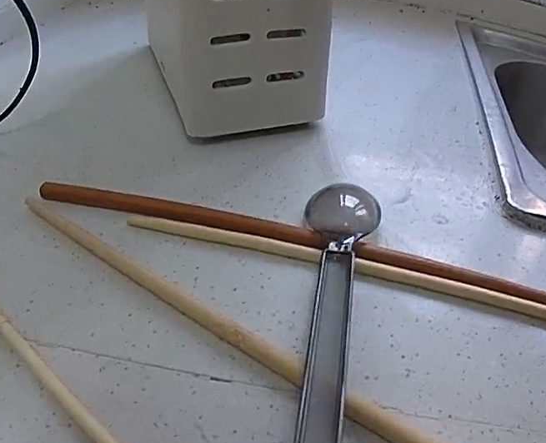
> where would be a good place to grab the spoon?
by its long handle
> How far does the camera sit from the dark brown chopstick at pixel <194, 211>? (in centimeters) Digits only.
21.7
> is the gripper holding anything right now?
no gripper is visible, so i can't tell
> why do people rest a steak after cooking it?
so it keeps its juices
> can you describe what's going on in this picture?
a spoon and several wooden chopsticks are lying on a pale speckled counter. a white container with slots in its side stands behind them, and the edge of a metal sink shows on the right. part of a black cable is visible at the upper left.
